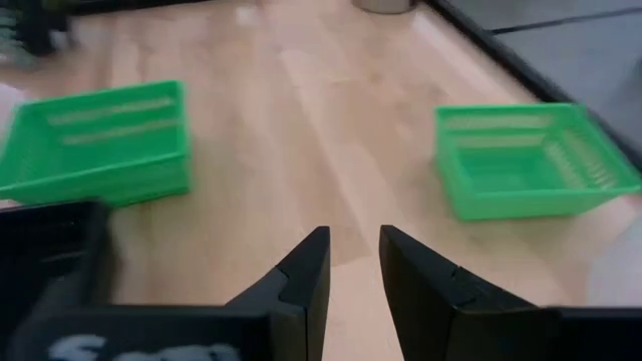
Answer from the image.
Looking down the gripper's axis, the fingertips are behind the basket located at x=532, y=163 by 24 cm.
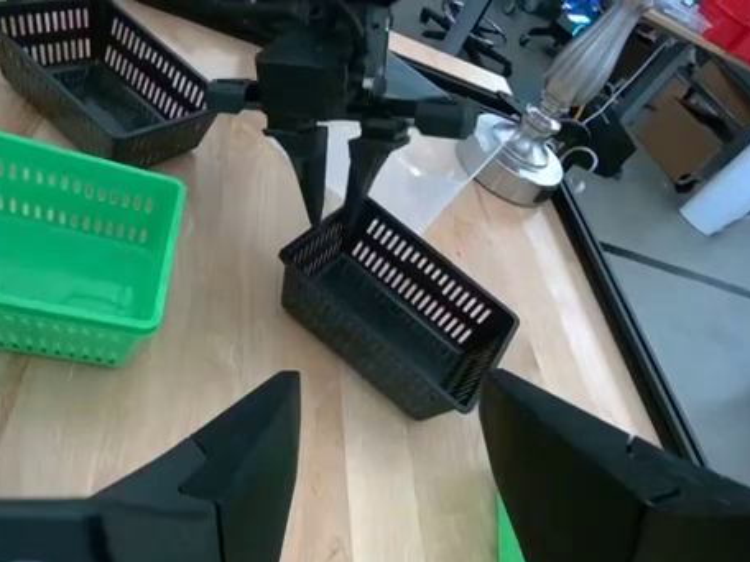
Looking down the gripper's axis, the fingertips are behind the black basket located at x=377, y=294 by 30 cm.
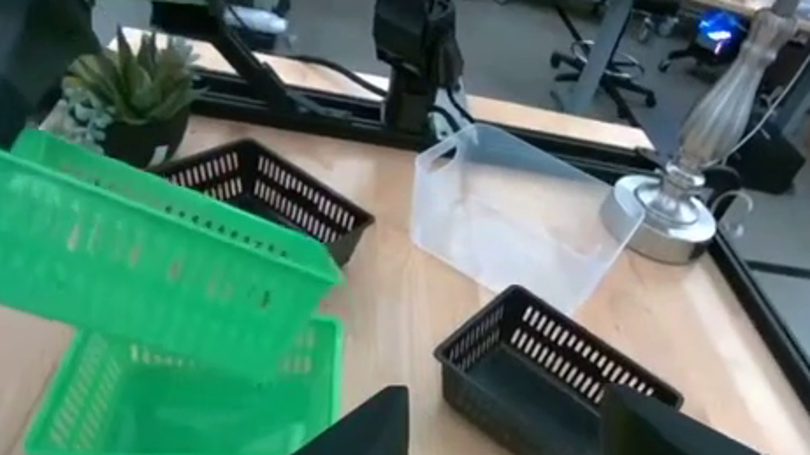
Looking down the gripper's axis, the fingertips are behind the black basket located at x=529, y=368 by 32 cm.
